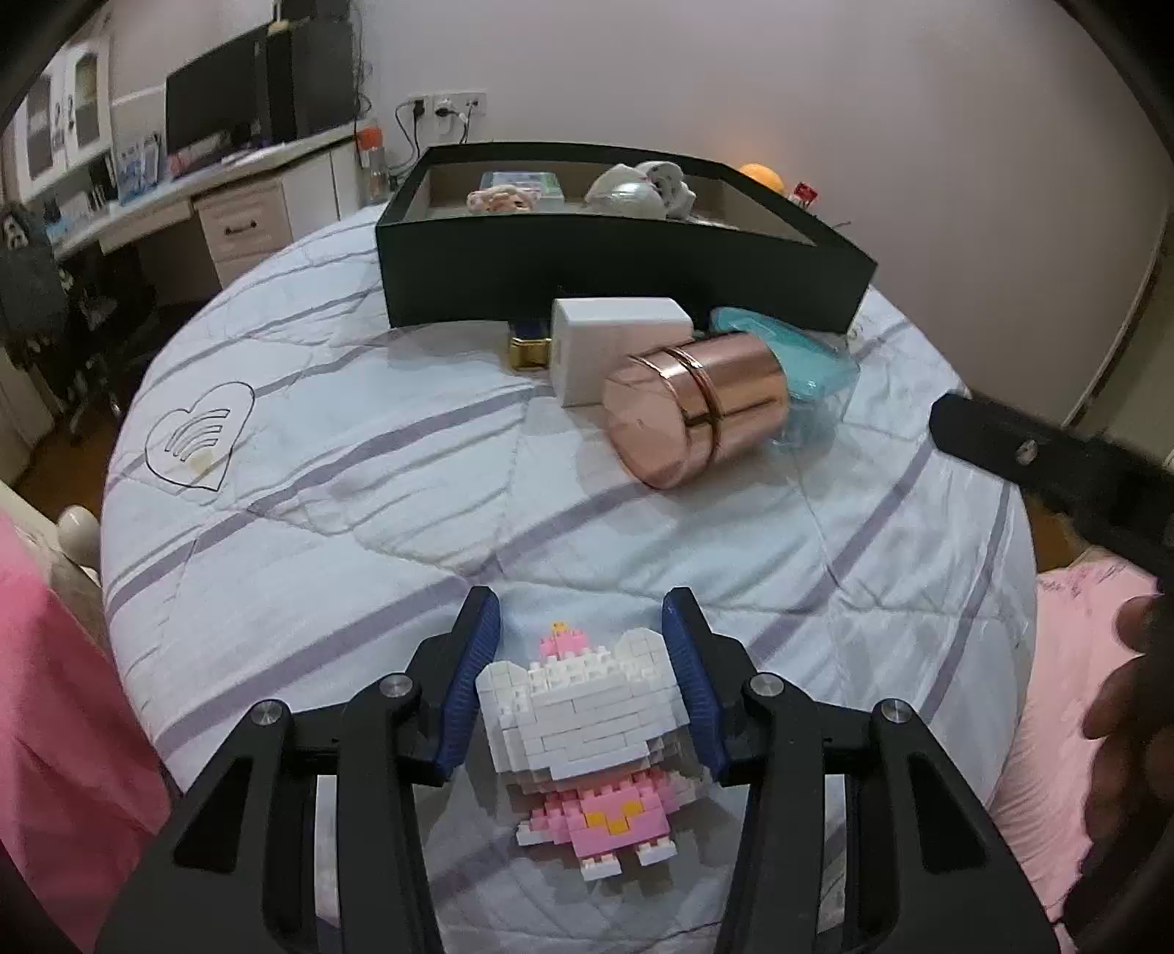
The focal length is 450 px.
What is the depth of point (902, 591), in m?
0.13
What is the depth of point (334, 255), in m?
0.26
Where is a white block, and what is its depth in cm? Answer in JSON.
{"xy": [593, 332], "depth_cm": 15.4}
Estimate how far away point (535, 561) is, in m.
0.13
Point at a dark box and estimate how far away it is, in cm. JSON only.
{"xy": [450, 263], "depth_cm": 17.9}
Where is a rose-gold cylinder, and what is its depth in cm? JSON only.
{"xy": [687, 409], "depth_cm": 12.6}
